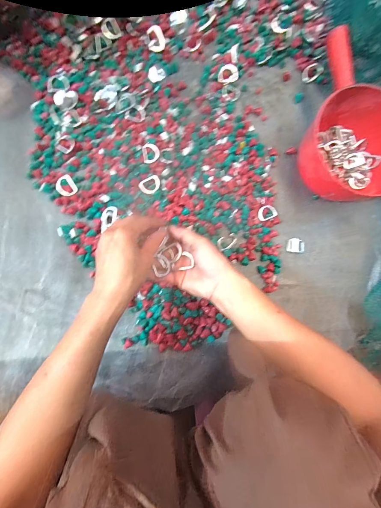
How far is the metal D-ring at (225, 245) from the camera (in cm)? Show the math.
Edges: (217, 246), (236, 238)
Actual size ≈ 3.9 cm
Size in pixels = √((236 - 217)² + (246 - 238)²) = 21 px
Focal length ≈ 240 px
Depth = focal length × actual size / size in pixels = 240 × 3.9 / 21 = 44.6 cm
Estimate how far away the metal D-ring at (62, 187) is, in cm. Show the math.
Edges: (60, 176), (72, 195)
Actual size ≈ 3.9 cm
Size in pixels = √((72 - 60)² + (195 - 176)²) = 22 px
Depth = focal length × actual size / size in pixels = 240 × 3.9 / 22 = 42.5 cm
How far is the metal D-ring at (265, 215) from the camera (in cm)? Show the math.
Edges: (257, 213), (277, 213)
Actual size ≈ 3.7 cm
Size in pixels = 277 - 257 = 20 px
Depth = focal length × actual size / size in pixels = 240 × 3.7 / 20 = 44.4 cm
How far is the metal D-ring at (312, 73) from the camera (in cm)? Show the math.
Edges: (320, 64), (302, 82)
Actual size ≈ 4.9 cm
Size in pixels = √((320 - 302)² + (82 - 64)²) = 25 px
Depth = focal length × actual size / size in pixels = 240 × 4.9 / 25 = 47.0 cm
